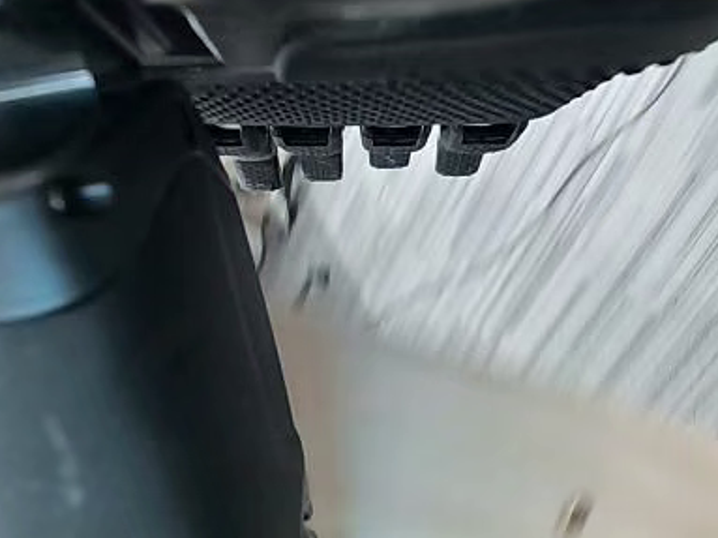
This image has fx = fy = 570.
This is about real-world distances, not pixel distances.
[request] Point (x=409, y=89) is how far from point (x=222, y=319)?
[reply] Looks like 3.5 cm.
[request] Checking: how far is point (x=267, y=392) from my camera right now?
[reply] I'd say 7.8 cm.
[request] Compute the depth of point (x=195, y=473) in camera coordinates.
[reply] I'd estimate 6.3 cm.
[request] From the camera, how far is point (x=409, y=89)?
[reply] That's 6.7 cm.
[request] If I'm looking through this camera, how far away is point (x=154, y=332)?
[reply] Around 5.8 cm.
